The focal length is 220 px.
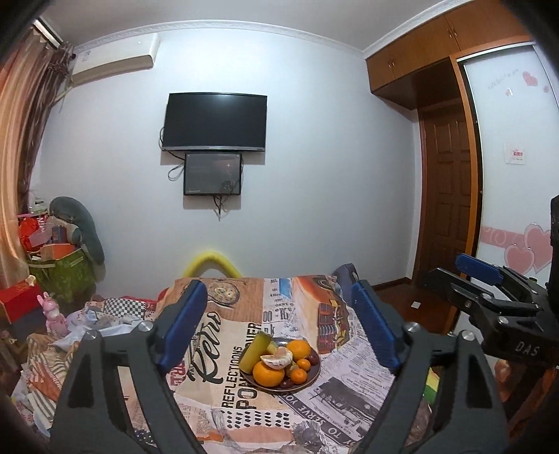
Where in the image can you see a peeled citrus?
[278,360]

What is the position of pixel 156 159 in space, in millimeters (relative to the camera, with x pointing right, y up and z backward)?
(-869, 464, -1286)

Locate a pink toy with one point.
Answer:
(54,316)

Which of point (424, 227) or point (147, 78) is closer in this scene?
point (147, 78)

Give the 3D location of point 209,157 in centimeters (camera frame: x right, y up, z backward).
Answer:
(-46.8, 44.8, -133.2)

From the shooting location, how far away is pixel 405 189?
1984mm

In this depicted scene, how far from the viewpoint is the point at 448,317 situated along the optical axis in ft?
3.351

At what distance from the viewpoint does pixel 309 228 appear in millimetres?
1700

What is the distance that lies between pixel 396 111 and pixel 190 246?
2379 millimetres

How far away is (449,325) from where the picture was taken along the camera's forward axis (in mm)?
1000

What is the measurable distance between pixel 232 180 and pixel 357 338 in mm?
1200

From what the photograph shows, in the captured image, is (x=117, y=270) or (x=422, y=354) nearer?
(x=422, y=354)

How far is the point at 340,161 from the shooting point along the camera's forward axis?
170.3cm

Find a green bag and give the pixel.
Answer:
[63, 276]

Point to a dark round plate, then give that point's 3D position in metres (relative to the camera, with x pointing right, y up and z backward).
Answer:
[312, 379], at (0.070, -0.335, -0.374)

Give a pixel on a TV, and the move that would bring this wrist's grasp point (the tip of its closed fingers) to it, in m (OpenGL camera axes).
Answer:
[215,122], offset (-0.442, 0.735, -1.179)

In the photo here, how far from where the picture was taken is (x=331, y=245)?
1.784 meters

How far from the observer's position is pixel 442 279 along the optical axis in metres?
0.111

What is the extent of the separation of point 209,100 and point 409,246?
242.3cm

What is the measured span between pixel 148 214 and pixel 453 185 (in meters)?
2.626

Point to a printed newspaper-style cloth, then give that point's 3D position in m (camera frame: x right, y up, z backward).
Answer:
[227, 395], at (-0.108, -0.353, -0.331)

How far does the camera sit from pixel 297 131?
1.559m

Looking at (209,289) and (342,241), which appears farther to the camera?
(342,241)
